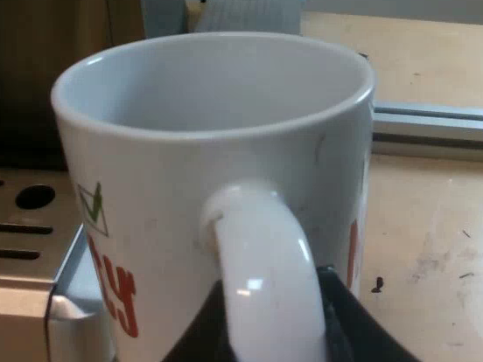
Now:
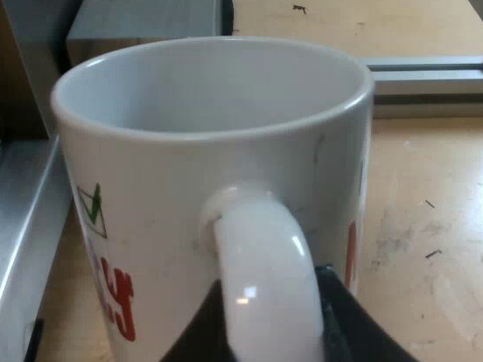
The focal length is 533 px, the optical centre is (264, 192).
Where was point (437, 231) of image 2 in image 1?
[470, 257]
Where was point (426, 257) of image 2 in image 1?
[460, 277]
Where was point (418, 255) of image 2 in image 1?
[453, 275]
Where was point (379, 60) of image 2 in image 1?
[429, 107]
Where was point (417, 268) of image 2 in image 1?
[452, 286]
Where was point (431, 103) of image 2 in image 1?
[475, 149]
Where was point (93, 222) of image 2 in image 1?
on the gripper
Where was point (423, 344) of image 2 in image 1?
[451, 345]
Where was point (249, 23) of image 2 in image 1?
hidden
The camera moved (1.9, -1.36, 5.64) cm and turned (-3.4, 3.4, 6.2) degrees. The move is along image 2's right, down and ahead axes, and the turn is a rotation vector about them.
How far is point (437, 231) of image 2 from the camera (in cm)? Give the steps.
In image 1: (470, 257)
Lens distortion: small
Corrected for the turn = (470, 257) rotated by (3.4, -3.4, -6.2) degrees = (438, 204)
Parallax in y = 204 - 231 = -27 px
Pixels from centre = 204 - 192 = 12 px
Depth = (focal length * move down - pixels from centre * move ahead) / parallax = (533 * (-1.36) - 12 * 5.64) / (-27) = (-724.88 - 67.68) / (-27) = -792.56 / (-27) = 29.4 cm
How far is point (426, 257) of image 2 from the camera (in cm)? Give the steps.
In image 1: (460, 277)
Lens distortion: small
Corrected for the turn = (460, 277) rotated by (3.4, -3.4, -6.2) degrees = (430, 224)
Parallax in y = 224 - 257 = -33 px
Pixels from centre = 224 - 192 = 32 px
Depth = (focal length * move down - pixels from centre * move ahead) / parallax = (533 * (-1.36) - 32 * 5.64) / (-33) = (-724.88 - 180.48) / (-33) = -905.36 / (-33) = 27.4 cm
